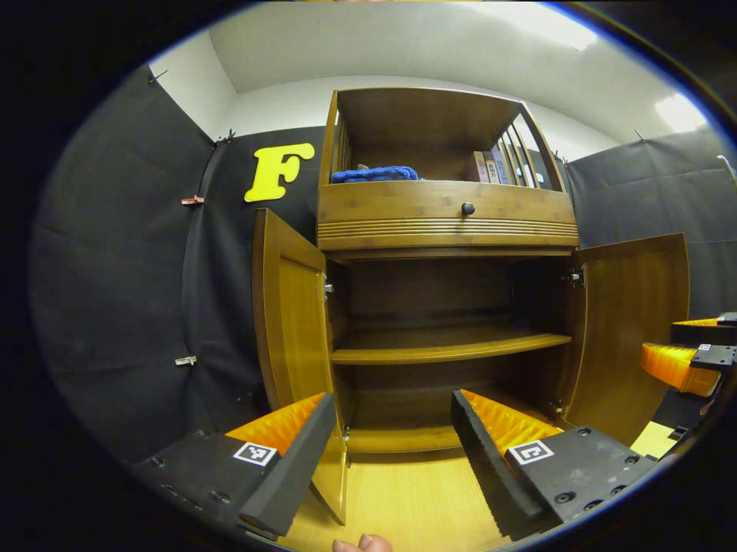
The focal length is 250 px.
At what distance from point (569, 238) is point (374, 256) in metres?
0.427

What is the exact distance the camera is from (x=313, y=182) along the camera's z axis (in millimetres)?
919

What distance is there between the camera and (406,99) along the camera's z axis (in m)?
0.555

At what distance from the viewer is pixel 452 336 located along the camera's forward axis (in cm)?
58.1

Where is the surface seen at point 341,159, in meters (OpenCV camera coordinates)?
(-0.087, -0.390, 0.645)

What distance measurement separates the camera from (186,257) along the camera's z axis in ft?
2.574

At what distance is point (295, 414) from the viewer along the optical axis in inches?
4.41

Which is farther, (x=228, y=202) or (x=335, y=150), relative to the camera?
(x=228, y=202)

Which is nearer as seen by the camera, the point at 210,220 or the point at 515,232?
the point at 515,232

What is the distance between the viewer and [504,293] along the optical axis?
755 millimetres

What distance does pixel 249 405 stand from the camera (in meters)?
0.839

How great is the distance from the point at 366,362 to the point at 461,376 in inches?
19.69

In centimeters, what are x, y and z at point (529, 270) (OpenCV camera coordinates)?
(47.2, -2.2, 61.2)

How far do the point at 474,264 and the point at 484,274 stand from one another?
55 mm

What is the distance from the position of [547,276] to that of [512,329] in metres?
0.193

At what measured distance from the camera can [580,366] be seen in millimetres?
345

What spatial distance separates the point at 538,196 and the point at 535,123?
0.319 m

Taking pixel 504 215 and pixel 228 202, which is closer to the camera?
pixel 504 215

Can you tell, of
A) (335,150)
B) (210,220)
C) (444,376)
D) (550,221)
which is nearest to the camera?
(550,221)

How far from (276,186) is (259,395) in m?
0.991

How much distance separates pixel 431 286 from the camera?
2.543ft

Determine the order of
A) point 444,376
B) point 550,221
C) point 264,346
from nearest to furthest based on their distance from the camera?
point 264,346 < point 550,221 < point 444,376

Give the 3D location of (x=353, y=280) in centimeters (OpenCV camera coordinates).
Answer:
(-4.9, 1.5, 79.0)
